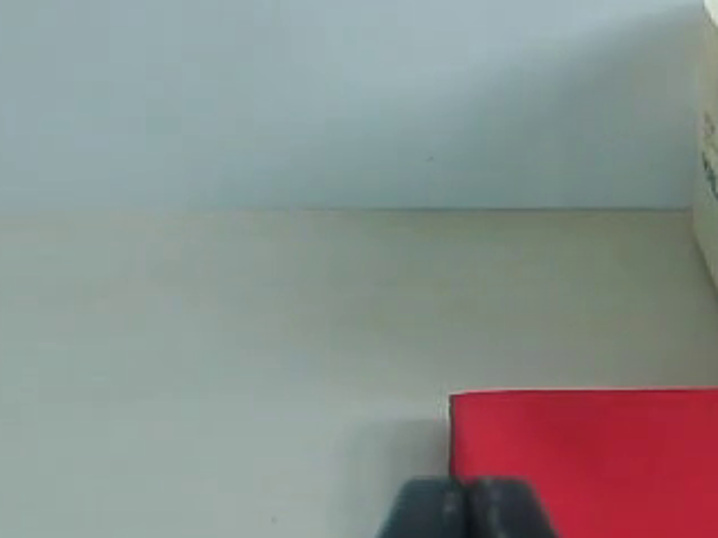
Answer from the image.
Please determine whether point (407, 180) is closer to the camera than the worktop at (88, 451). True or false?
false

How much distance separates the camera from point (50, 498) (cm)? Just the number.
46.5

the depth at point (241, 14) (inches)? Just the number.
25.6

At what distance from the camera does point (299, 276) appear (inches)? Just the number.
24.7

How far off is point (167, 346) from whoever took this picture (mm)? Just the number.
567

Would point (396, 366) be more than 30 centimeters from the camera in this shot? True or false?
true

